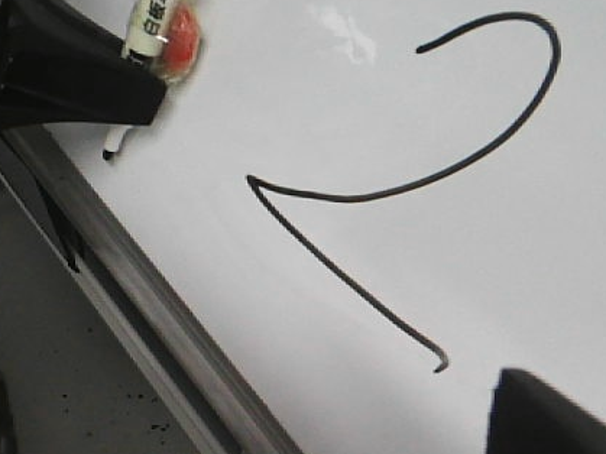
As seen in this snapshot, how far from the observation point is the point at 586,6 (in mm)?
224

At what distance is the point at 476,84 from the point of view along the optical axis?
242 millimetres

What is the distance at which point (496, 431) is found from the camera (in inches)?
4.21

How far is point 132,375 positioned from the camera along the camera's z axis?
3.867 feet

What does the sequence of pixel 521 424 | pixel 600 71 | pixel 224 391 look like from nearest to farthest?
pixel 521 424, pixel 600 71, pixel 224 391

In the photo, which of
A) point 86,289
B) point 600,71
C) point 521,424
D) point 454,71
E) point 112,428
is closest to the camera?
point 521,424

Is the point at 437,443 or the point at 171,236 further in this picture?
the point at 171,236

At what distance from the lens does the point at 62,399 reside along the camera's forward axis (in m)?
1.191

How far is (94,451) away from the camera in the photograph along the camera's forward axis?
45.50 inches

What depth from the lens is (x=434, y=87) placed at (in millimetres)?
250

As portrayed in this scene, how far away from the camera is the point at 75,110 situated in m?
0.274

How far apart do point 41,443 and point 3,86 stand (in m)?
1.065

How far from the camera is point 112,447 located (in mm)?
1151

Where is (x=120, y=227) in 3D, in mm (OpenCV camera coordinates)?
(-85, 0, 327)

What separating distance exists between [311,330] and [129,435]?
966 millimetres

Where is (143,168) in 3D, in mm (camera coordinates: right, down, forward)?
(-73, -27, 320)

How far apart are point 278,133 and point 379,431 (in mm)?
121

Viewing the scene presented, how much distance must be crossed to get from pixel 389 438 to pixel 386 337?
0.037 m

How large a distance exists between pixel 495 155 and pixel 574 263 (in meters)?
0.043

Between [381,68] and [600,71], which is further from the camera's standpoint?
[381,68]

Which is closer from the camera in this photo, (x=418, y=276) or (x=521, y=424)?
(x=521, y=424)

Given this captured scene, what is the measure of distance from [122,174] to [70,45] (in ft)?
0.267

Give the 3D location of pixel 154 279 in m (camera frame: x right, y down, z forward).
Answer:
(-0.067, 0.024, 0.315)
